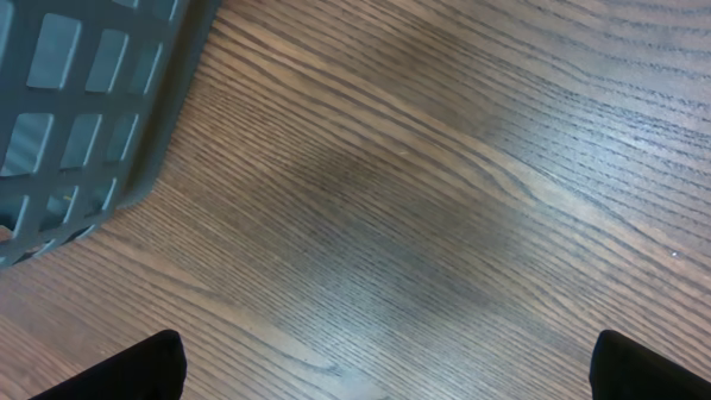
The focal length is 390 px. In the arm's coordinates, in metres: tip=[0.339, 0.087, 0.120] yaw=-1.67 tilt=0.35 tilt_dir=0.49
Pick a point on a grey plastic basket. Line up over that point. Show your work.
Grey plastic basket: pixel (77, 75)
Going straight down, the gripper lands at: (426, 238)
Error right in the picture ≈ -0.127 m
Error up in the picture ≈ 0.077 m
Picture right, in the arm's axes = (cos(yaw), sin(yaw)) = (cos(-1.67), sin(-1.67)) = (-0.099, -0.995)
Picture up, in the arm's axes = (-sin(yaw), cos(yaw)) = (0.995, -0.099)
Move = error right × picture right + error up × picture up = -0.127 × (-0.099, -0.995) + 0.077 × (0.995, -0.099) = (0.089, 0.119) m
New position = tip + move = (0.339, 0.087) + (0.089, 0.119) = (0.428, 0.206) m
Distance to move = √(0.089² + 0.119²) = 0.149 m
Lined up before the move (within 0.02 m)? 0.149 ≥ 0.02, so no
